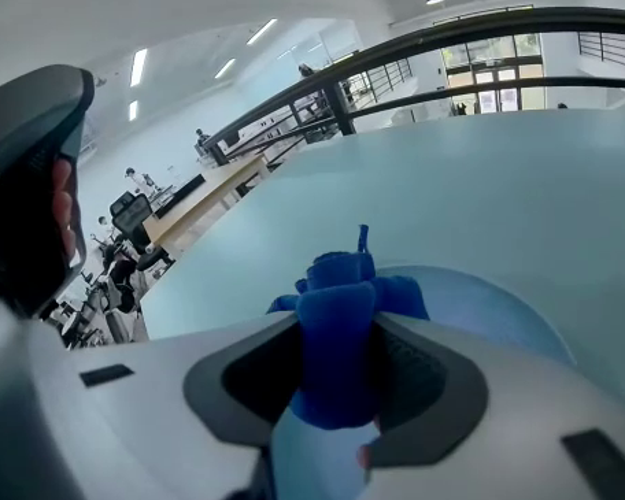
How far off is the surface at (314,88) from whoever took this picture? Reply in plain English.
From where the picture was taken, the surface at (314,88) is about 741 mm away.
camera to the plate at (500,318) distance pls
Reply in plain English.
The camera sees the plate at (500,318) at a depth of 124 mm.
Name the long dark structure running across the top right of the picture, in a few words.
A black metal railing
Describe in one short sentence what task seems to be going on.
A gripper is holding a blue object over a round, plate-like item on a table.
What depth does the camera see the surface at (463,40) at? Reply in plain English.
The surface at (463,40) appears at a camera distance of 312 mm.
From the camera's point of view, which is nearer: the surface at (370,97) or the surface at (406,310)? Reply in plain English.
In this photo, of the surface at (370,97) and the surface at (406,310), the one closer to the camera is the surface at (406,310).
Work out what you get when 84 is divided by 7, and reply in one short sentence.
84 divided by 7 is 12.
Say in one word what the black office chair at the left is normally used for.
Sitting
